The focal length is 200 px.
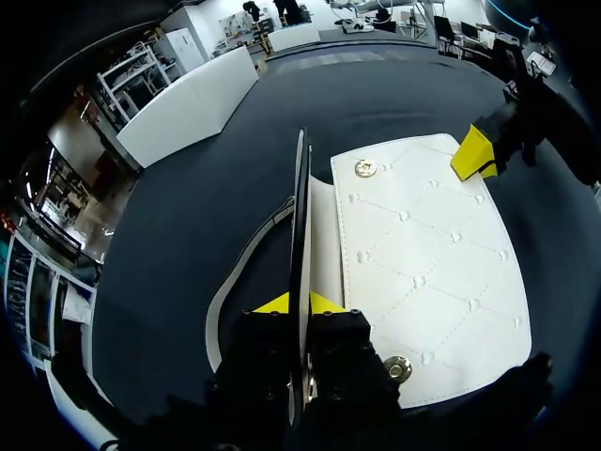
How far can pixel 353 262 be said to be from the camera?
0.454 feet

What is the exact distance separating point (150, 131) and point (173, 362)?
18.82 inches

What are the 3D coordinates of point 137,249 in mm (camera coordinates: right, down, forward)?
(-287, 45, 262)

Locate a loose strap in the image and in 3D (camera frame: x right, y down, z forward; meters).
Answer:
(225, 287), at (-0.075, 0.065, 0.185)

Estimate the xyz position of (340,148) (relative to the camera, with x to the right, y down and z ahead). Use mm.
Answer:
(53, -99, 246)

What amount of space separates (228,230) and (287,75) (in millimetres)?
555

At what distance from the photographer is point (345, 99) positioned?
1.056ft

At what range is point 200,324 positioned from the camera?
0.554ft

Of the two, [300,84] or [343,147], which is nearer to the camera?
[343,147]

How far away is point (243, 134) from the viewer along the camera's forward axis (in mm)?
337

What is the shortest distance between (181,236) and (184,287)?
0.079m

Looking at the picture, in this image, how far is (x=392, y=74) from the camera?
0.361 meters

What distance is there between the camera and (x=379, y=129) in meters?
0.251

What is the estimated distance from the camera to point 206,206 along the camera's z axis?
258 millimetres

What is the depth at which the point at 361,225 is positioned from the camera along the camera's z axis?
0.490 feet

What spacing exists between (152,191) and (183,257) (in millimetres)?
244

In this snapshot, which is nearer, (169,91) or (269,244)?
(269,244)

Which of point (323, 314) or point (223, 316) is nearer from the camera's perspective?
point (323, 314)
